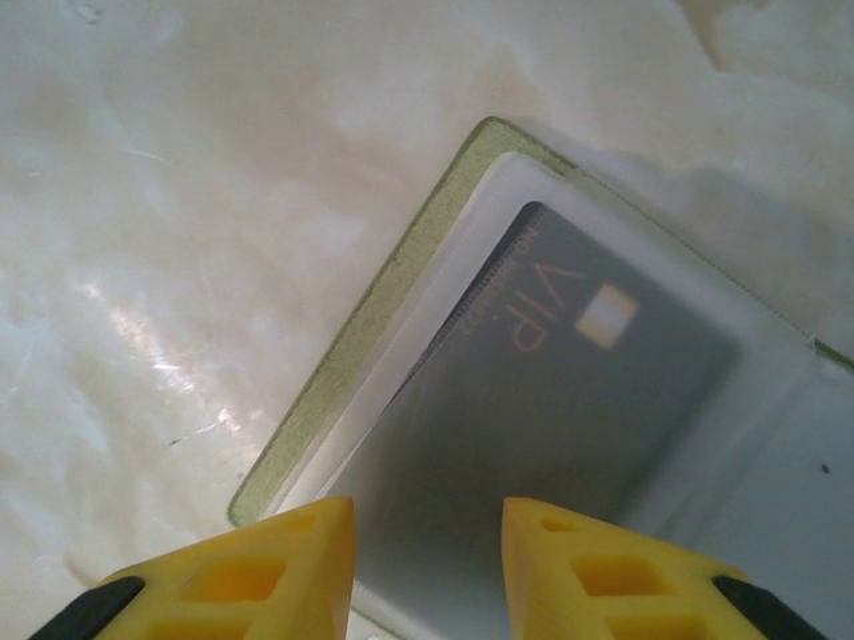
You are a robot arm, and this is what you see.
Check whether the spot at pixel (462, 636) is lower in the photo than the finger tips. yes
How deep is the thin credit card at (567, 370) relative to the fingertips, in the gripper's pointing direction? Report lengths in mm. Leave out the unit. 24
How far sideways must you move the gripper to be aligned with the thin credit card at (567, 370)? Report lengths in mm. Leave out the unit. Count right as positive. 28
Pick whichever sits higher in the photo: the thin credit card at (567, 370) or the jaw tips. the thin credit card at (567, 370)
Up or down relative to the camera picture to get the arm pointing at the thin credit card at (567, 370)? up
